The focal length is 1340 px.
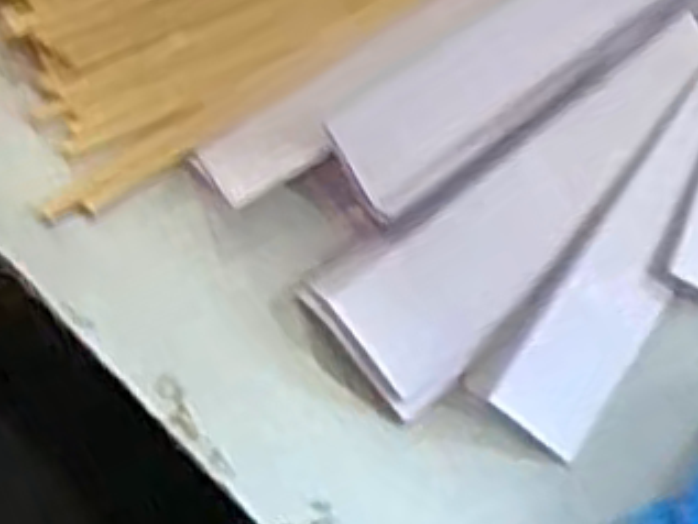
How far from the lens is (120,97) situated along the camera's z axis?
55.0 centimetres

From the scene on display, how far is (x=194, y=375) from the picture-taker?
52.1 cm

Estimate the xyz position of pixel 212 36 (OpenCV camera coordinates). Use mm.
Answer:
(-56, -93, 552)

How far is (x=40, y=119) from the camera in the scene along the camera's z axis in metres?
0.557

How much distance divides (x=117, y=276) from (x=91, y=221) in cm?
2.6

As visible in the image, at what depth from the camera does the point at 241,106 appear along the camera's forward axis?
1.800ft

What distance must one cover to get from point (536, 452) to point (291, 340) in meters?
0.104

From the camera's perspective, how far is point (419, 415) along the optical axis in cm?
50.9

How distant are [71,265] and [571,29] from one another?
0.220 metres

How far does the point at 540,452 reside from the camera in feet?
1.646

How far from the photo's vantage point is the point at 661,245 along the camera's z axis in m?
0.516

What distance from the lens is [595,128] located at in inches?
20.51

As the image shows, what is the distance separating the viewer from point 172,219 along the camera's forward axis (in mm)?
540

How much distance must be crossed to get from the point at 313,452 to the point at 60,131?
170mm

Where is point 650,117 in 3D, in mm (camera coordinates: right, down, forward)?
(120, -57, 524)

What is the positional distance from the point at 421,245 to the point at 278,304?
0.204 ft

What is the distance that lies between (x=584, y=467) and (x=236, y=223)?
0.548ft

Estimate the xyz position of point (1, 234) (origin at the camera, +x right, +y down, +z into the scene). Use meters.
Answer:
(-0.138, -0.011, 0.539)
